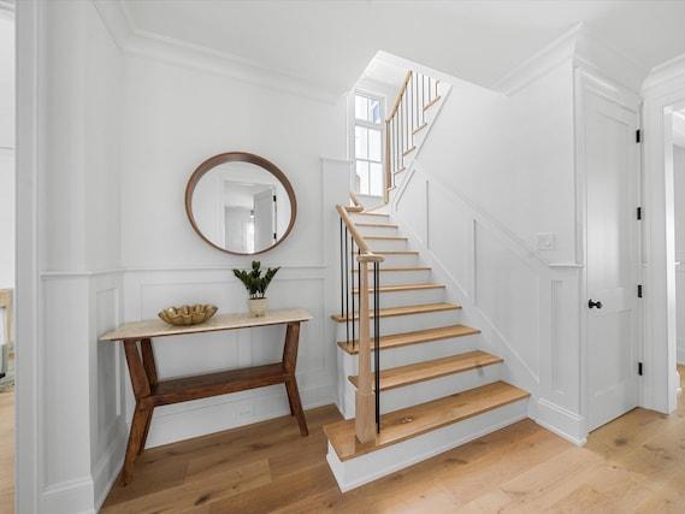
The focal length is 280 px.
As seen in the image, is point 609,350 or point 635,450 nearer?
point 635,450

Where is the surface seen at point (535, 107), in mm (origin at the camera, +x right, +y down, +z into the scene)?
(1371, -1059, 1948)

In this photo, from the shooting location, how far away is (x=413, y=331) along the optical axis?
2362mm

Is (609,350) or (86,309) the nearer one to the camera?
(86,309)

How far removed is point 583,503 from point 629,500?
227 mm

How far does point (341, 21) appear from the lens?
1.70m

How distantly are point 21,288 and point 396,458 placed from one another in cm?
193

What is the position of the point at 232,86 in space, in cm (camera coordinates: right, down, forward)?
(-79, -124, 211)

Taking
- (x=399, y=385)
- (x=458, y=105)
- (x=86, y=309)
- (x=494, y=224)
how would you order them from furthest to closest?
(x=458, y=105)
(x=494, y=224)
(x=399, y=385)
(x=86, y=309)

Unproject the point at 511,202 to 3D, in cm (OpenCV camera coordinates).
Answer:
(130, -42, 213)

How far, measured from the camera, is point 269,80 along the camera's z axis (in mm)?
2180

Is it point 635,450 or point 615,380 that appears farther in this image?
point 615,380

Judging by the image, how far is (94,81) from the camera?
1.52 metres

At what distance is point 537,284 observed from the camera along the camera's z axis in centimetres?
194

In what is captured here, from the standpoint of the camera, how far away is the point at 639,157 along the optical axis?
6.73 feet

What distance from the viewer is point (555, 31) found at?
5.46 ft

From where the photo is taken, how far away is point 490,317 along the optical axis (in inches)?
90.3

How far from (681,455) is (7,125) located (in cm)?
627

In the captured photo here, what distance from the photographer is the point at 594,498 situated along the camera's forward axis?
1.30 meters

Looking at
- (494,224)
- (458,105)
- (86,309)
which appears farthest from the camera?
(458,105)

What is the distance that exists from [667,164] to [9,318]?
6.76 m

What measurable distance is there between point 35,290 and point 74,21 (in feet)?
4.03

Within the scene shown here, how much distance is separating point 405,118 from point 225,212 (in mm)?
3020
